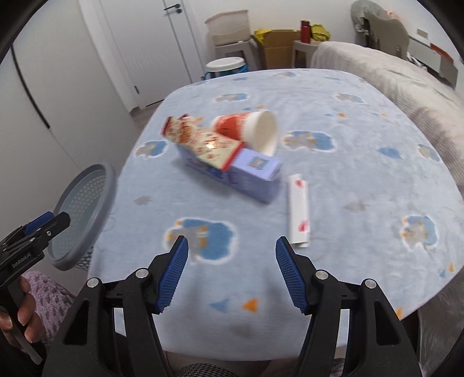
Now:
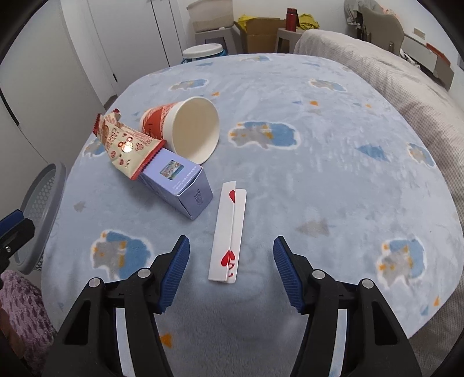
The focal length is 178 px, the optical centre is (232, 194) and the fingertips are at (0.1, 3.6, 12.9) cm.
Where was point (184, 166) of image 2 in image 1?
[269, 160]
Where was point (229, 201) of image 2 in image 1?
[297, 187]
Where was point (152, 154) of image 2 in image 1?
[236, 151]
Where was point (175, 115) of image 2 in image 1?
[255, 122]
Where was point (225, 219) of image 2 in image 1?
[297, 200]
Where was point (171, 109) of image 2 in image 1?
[249, 117]
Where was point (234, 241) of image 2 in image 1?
[305, 215]
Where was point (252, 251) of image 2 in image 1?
[316, 224]
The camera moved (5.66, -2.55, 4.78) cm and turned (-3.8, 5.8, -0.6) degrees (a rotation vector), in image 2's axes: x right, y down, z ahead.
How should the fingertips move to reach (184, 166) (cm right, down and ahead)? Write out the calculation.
In image 1: (269, 160)
Lens distortion: small
Corrected for the turn = (269, 160) rotated by (3.8, -5.8, 0.6) degrees = (251, 149)
Shift in x = 251 - 184 = 67 px
Pixels from centre = 251 - 232 = 19 px
Depth = (focal length × move right - pixels from centre × move ahead) / shift = (178 × 5.66 - 19 × 4.78) / 67 = (1007.48 - 90.82) / 67 = 916.66 / 67 = 13.7 cm
Right of the camera = (x - centre x) × depth / focal length = (184 - 232) × 13.7 / 178 = -3.7 cm
Down from the camera = (y - centre y) × depth / focal length = (166 - 194) × 13.7 / 178 = -2.2 cm
Offset = (right, down, depth) - fingertips = (-3.7, -2.2, 13.7) - (0.1, 3.6, 12.9) = (-3.8, -5.8, 0.8) cm
Between the fingers? no
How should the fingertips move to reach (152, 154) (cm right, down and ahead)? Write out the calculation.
In image 1: (236, 151)
Lens distortion: too large to triangulate
Estimated depth ≈ 14.3 cm
Right of the camera ≈ -7.0 cm
Down from the camera ≈ -3.5 cm
Offset = (right, down, depth) - fingertips = (-7.0, -3.5, 14.3) - (0.1, 3.6, 12.9) = (-7.1, -7.1, 1.4) cm
Between the fingers? no
